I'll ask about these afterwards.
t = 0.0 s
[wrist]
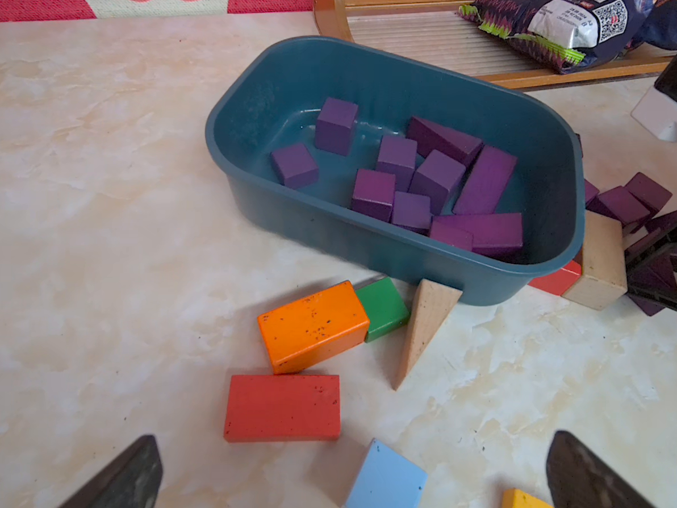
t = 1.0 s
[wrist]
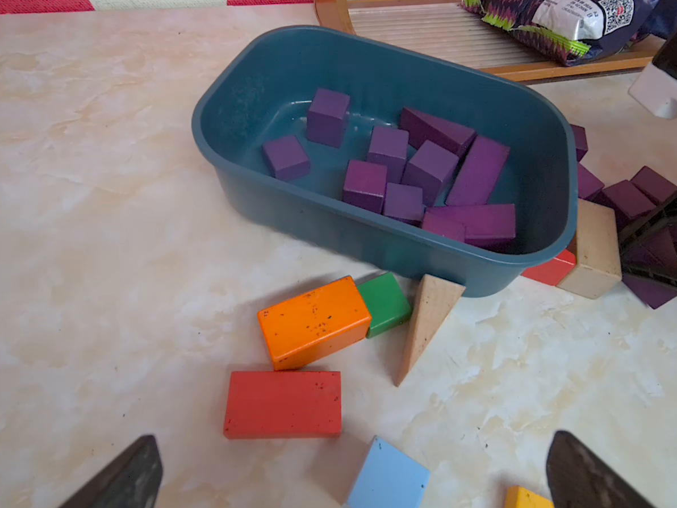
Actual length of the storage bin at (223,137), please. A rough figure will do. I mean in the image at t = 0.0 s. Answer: about 234 millimetres
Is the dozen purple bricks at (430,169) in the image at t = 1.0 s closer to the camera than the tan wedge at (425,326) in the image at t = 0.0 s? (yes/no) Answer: no
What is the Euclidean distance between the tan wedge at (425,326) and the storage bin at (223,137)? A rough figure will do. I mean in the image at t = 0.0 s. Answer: about 174 millimetres
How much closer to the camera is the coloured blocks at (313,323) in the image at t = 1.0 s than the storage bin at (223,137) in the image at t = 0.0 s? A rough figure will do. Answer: 45 millimetres
